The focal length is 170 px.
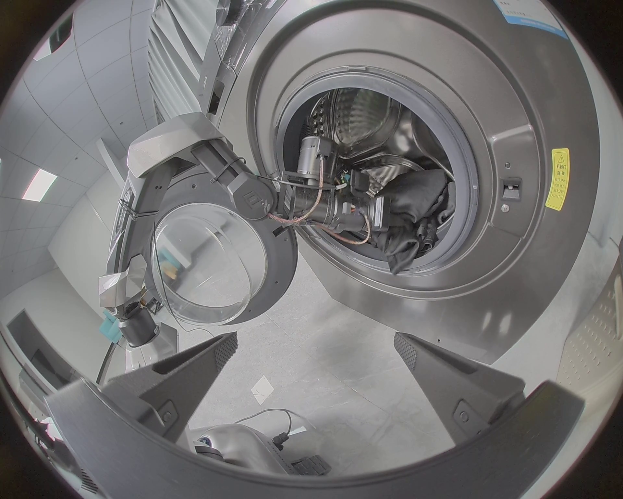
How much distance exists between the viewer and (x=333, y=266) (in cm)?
45.1

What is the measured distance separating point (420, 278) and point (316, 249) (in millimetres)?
262

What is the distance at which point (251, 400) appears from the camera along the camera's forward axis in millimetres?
488

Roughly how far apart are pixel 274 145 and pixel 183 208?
239 millimetres

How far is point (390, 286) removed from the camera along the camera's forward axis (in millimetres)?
331

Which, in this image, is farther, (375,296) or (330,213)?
(375,296)

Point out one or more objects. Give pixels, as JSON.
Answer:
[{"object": "garment", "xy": [416, 194]}]

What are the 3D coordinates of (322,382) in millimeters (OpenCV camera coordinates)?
(33, 430, 454)

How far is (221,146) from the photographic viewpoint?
0.594 ft

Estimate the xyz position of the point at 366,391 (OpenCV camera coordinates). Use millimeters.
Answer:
(154, 404, 376)

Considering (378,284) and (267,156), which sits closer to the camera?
(267,156)

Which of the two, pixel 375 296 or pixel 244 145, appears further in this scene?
pixel 375 296

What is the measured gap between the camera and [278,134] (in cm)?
23.5

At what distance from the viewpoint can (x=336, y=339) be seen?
0.560m

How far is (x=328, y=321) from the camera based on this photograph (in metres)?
0.637

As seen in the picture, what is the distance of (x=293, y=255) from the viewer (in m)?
0.425

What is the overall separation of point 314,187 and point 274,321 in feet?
2.428

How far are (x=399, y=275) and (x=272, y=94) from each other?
0.364m
